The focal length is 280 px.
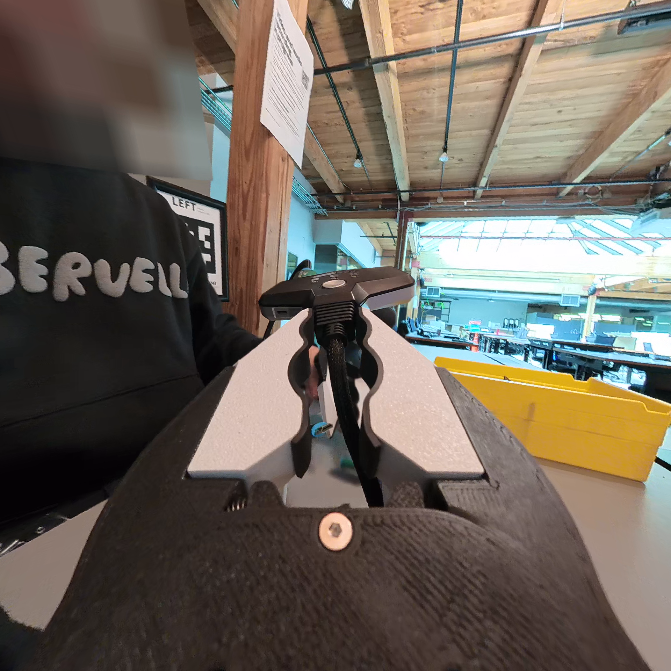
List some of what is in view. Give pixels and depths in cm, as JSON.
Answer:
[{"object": "black hoodie", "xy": [91, 326], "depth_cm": 29.8}, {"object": "black HDMI switch", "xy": [336, 288], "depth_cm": 16.4}, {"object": "yellow bin", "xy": [544, 410], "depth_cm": 38.0}, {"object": "wooden post", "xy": [258, 181], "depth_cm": 95.7}, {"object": "grey table", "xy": [617, 544], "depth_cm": 24.1}]

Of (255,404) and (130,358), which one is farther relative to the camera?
(130,358)

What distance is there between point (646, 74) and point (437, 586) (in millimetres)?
4634

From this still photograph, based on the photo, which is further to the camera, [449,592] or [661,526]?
[661,526]

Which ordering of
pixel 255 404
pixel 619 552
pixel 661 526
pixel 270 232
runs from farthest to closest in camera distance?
1. pixel 270 232
2. pixel 661 526
3. pixel 619 552
4. pixel 255 404

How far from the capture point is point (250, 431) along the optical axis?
7.2 centimetres

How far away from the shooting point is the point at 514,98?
107.73 inches

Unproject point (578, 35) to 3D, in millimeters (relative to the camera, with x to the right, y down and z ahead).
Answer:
(2032, -2515, 2357)

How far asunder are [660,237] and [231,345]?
7.482m

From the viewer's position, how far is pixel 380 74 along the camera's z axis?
261.2cm

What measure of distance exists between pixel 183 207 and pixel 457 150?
14.859 feet

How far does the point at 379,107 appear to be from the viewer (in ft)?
11.072

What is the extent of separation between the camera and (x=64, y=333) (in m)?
0.277

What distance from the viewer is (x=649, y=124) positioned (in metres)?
3.211

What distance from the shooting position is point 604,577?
20.6 cm

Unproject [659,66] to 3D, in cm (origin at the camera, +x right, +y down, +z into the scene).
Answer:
(295.0, -244.2, 255.9)

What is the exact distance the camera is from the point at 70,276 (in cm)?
28.4

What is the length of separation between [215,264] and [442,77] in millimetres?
3469
